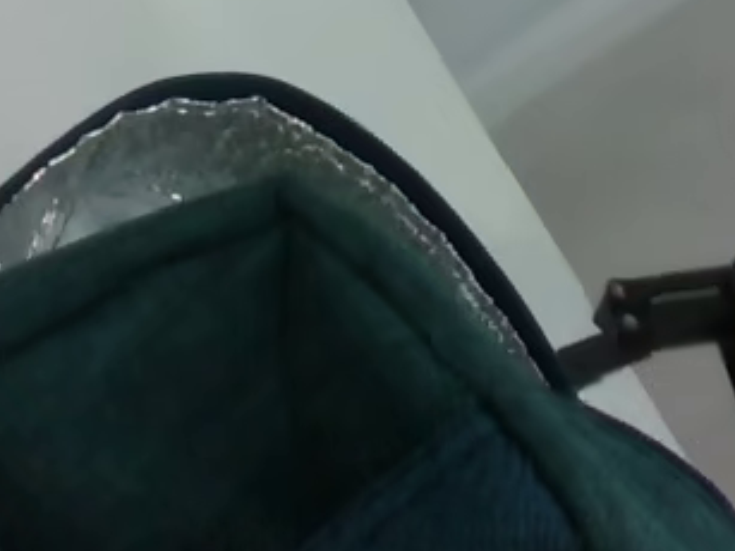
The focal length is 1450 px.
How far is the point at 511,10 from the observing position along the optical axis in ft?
3.96

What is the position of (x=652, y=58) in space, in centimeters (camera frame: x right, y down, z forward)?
(29.1, -22.2, 148.5)

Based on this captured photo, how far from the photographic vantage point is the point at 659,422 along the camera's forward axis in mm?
911

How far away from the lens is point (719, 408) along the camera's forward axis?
1.48 m

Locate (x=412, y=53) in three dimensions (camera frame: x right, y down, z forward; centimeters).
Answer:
(2.8, -13.4, 87.5)

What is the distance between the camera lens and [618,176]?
4.997ft

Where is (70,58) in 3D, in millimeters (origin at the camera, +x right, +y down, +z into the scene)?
(-114, -83, 554)

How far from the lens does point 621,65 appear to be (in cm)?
149.7

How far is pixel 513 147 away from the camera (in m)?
1.55

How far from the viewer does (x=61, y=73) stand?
0.54 meters

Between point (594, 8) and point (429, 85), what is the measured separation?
0.50 metres

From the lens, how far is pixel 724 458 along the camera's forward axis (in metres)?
1.49

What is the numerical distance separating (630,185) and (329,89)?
82.8 centimetres

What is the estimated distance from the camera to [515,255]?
2.781 feet
